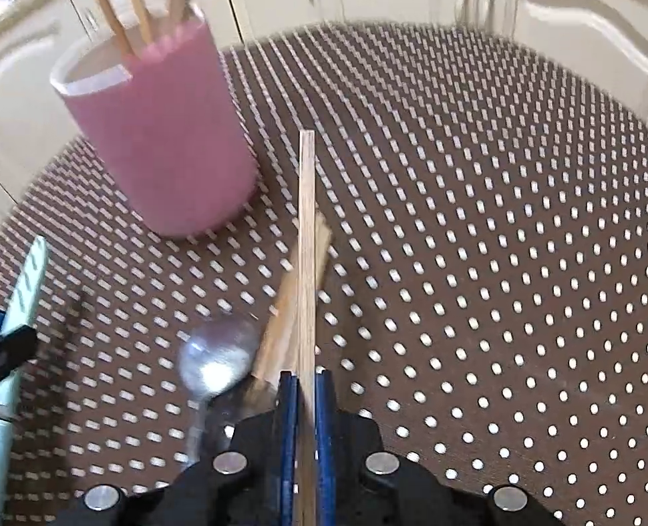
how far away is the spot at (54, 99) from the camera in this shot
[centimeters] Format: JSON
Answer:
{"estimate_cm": 80.8}
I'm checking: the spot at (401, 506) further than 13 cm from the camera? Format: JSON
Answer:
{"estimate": false}
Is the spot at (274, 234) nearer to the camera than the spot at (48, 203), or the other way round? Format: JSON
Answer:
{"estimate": "spot at (274, 234)"}
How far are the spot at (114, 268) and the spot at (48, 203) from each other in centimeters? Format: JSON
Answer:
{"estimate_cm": 10.8}
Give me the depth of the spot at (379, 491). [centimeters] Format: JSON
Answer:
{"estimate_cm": 7.1}
